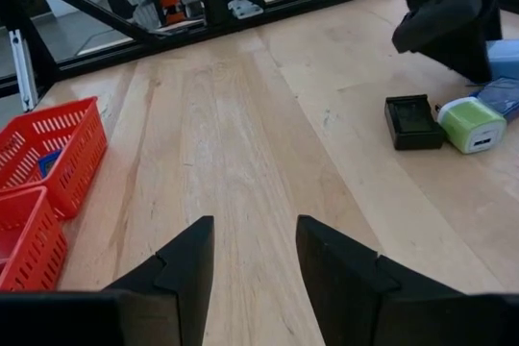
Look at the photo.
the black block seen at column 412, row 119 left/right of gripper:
right
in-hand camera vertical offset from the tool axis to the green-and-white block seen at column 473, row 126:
1cm up
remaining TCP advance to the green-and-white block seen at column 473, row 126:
13cm
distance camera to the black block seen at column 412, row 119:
27cm
